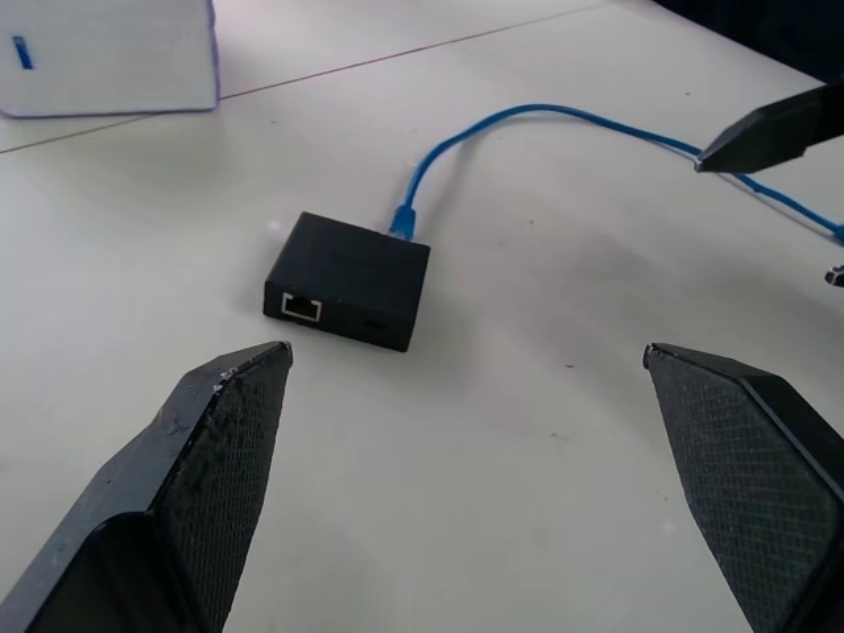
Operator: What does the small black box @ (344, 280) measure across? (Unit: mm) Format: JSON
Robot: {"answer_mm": 53}
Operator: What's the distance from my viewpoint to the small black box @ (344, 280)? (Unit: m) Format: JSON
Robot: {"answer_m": 0.188}
